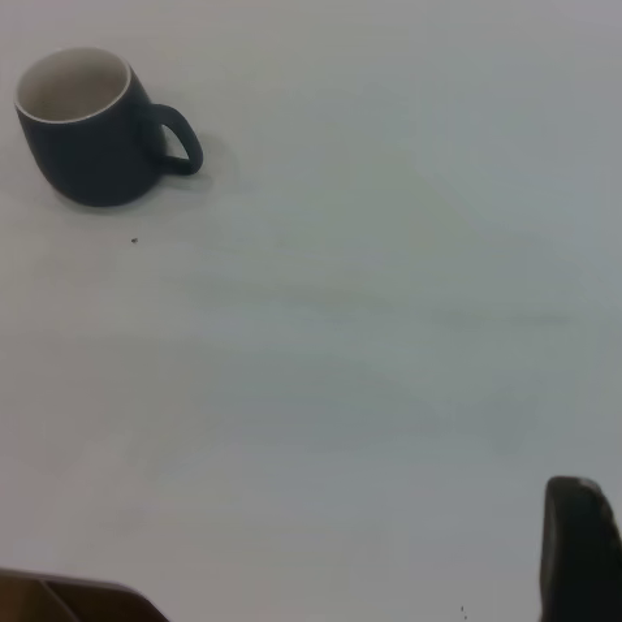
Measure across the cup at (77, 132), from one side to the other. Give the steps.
True size ≈ 8.8 cm
Edge pixels: (33, 152), (150, 101)
Apparent size = sqrt((150 - 33)^2 + (152 - 101)^2) = 128 px
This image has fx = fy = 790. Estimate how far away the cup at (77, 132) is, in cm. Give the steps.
Distance = focal length * true size / apparent size = 790 * 8.8 / 128 = 54.3 cm
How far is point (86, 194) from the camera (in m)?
0.589
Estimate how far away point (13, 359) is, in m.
0.535
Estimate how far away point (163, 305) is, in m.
0.558
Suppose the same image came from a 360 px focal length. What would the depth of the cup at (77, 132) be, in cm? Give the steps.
Distance = focal length * true size / apparent size = 360 * 8.8 / 128 = 24.8 cm
